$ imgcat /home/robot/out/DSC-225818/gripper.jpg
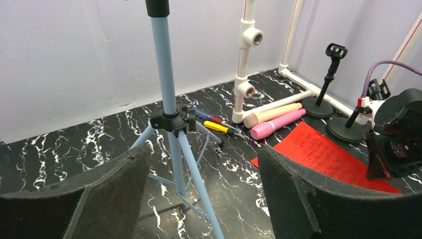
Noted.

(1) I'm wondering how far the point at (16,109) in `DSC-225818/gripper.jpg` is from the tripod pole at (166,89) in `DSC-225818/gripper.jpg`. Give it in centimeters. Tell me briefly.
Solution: About 59 centimetres.
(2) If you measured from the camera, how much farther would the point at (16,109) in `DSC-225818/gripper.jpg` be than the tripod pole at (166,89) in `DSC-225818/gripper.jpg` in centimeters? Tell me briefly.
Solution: 32 centimetres more distance.
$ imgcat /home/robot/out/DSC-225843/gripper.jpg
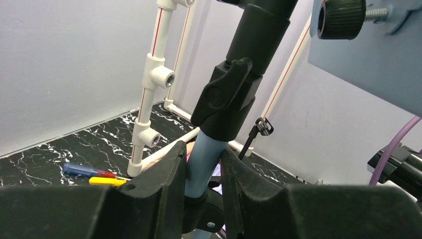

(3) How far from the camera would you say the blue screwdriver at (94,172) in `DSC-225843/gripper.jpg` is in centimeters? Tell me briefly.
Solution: Close to 51 centimetres.
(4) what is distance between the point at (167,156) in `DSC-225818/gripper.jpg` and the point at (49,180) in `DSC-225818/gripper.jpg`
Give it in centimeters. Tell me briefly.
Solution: Around 30 centimetres, point to point.
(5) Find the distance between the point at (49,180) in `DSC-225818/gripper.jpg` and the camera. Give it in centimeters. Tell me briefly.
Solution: Close to 54 centimetres.
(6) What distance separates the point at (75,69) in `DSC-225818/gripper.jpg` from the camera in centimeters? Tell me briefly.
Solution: Maybe 63 centimetres.
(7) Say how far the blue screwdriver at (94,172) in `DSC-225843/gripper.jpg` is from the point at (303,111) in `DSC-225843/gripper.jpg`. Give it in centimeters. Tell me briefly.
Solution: They're about 68 centimetres apart.
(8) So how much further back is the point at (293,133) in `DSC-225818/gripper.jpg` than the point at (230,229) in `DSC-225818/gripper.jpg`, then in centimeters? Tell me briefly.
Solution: The gap is 21 centimetres.
